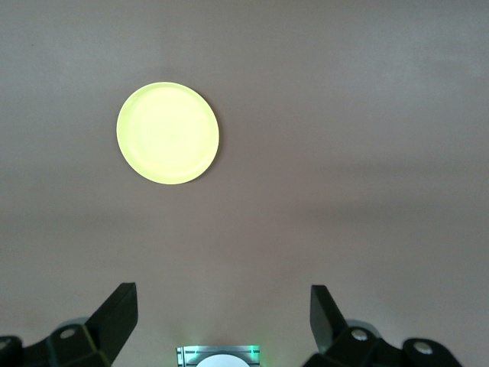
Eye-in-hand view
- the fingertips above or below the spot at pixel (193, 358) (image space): above
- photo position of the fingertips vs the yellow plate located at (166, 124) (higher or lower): lower
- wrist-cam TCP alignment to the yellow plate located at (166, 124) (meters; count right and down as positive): -0.132, -0.126
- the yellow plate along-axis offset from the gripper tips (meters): 0.400
